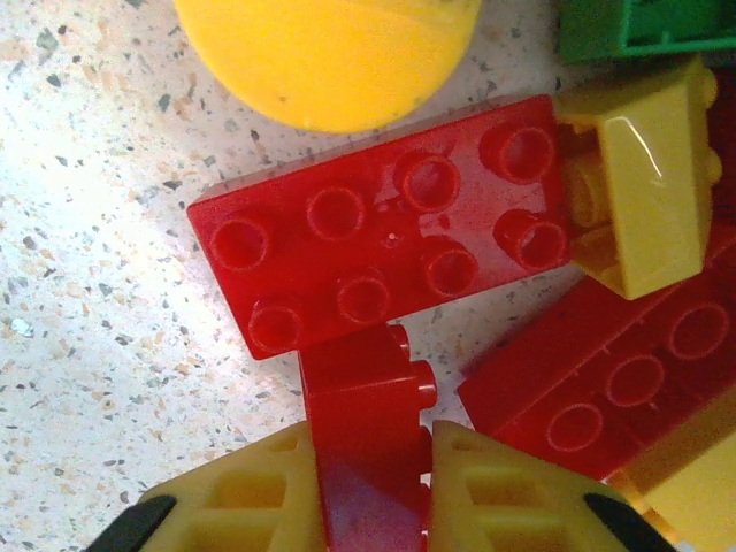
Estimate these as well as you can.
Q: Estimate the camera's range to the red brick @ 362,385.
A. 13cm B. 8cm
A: B. 8cm
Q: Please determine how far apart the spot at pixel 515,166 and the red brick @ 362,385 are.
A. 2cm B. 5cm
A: B. 5cm
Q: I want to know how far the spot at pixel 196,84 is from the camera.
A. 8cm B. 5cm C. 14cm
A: A. 8cm
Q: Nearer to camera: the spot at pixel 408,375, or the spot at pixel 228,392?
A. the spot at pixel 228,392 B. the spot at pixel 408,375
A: B. the spot at pixel 408,375
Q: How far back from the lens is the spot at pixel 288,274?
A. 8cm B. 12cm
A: A. 8cm
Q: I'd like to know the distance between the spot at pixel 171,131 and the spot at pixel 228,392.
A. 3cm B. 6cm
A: B. 6cm
